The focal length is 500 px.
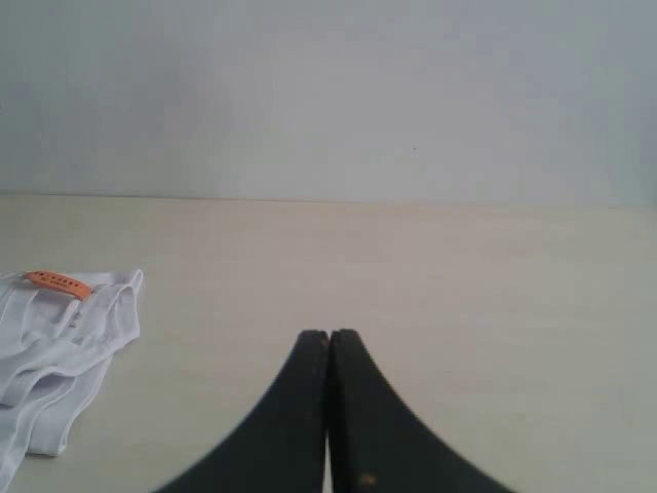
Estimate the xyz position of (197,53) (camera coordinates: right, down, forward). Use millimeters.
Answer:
(-150, -202, 587)

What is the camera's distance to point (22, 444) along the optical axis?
1.090 ft

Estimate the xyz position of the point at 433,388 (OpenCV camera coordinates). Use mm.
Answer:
(79, 120, 382)

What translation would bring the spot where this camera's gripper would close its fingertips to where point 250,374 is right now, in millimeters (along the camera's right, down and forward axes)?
(-59, 81, 274)

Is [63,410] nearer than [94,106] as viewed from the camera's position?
Yes

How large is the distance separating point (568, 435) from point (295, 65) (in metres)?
0.457

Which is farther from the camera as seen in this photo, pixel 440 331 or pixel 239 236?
pixel 239 236

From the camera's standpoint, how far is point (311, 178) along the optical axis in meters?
0.664

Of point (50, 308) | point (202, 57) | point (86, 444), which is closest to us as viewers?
point (86, 444)

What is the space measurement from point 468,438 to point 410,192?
14.81 inches

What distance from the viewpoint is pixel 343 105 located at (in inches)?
24.05

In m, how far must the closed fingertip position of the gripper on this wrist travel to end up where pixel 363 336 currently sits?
0.323

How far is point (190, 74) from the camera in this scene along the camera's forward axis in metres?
0.600

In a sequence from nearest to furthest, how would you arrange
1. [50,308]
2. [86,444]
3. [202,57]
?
[86,444], [50,308], [202,57]

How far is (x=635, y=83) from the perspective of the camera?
0.584 meters

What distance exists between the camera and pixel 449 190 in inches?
26.13

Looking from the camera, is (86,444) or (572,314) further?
(572,314)

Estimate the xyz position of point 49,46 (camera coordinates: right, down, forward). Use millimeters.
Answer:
(-321, -211, 591)

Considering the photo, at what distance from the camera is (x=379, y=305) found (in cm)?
47.5

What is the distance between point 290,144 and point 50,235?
30.2 cm

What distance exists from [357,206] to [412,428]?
59.8 cm

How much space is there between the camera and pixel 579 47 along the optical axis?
22.28 inches

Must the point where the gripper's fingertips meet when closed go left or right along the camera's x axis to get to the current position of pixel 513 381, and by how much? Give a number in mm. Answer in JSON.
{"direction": "right", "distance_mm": 143}

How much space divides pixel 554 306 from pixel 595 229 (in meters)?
0.189

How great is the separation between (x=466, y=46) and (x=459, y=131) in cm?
10.0

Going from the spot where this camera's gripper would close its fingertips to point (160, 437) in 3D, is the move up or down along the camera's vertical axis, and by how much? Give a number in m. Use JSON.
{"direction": "down", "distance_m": 0.108}

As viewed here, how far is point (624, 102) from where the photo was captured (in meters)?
0.595
